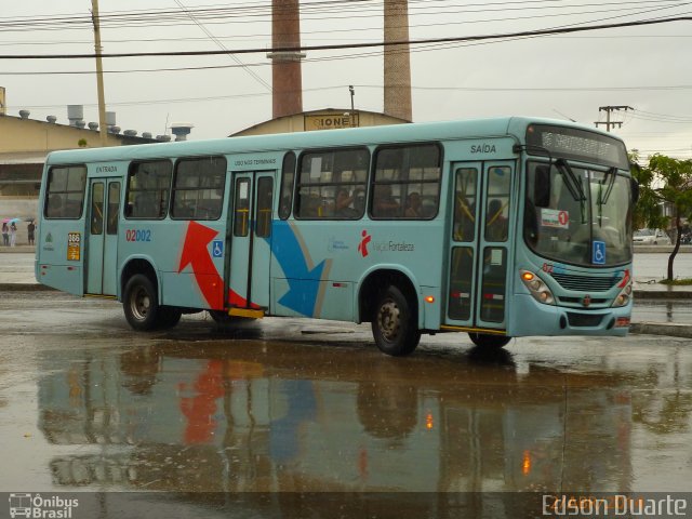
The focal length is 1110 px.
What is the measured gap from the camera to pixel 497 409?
1066 centimetres

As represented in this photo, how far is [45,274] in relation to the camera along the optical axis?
68.3ft

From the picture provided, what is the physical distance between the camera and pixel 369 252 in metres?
15.3

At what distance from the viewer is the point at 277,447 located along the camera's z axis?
29.0 feet

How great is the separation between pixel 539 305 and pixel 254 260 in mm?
5166

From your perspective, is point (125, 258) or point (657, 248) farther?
point (657, 248)

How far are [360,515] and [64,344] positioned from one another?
33.6 feet

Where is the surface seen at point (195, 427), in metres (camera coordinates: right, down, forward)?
(-1.32, 1.47, 9.70)

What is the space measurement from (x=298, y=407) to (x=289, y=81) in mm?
54353

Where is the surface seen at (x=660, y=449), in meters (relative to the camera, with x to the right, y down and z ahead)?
(2.48, 1.50, 8.76)

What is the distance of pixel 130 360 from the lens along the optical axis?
14.4m

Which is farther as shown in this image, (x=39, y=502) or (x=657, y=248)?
(x=657, y=248)

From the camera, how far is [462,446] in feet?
29.1

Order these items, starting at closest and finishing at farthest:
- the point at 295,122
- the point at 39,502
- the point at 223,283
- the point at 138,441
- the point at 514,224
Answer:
the point at 39,502 < the point at 138,441 < the point at 514,224 < the point at 223,283 < the point at 295,122

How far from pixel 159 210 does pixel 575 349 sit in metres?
7.30

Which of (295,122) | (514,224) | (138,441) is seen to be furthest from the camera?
(295,122)

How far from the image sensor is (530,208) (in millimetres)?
13500

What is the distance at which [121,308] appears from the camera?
77.2 ft

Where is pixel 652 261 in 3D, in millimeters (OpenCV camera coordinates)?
(13670, 72, 49375)

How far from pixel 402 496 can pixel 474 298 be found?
275 inches

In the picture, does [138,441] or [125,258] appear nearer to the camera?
[138,441]

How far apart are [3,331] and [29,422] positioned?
8410 millimetres

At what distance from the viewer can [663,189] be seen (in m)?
29.8
